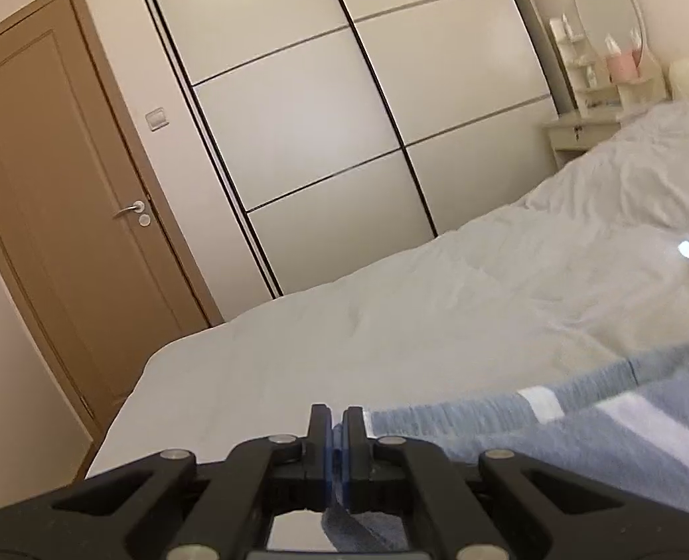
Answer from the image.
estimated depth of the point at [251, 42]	1881 millimeters.
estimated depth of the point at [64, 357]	1911 millimeters.
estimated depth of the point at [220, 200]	1970 millimeters.
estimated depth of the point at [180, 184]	1921 millimeters.
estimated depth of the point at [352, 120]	2042 millimeters.
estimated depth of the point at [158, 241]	1919 millimeters.
